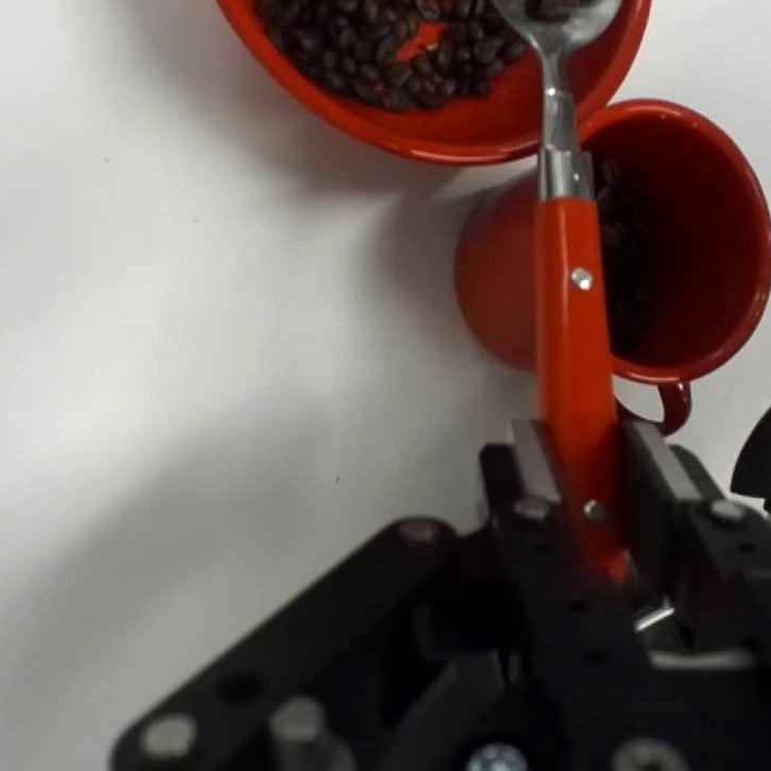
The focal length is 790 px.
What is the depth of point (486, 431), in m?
0.314
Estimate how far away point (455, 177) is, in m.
0.314
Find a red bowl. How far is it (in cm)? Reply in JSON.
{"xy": [460, 124], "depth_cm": 29.3}
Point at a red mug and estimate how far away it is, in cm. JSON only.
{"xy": [670, 148], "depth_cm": 26.3}
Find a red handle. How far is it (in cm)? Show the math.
Location: (575, 394)
Endpoints: (538, 393), (612, 385)
Size in the image = √((612 - 538)² + (393 - 385)²) = 74 px
Physical size ≈ 1.6 cm
Distance = focal length · physical size / size in the image = 790 · 1.6 / 74 = 17.1 cm
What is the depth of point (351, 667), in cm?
9.5
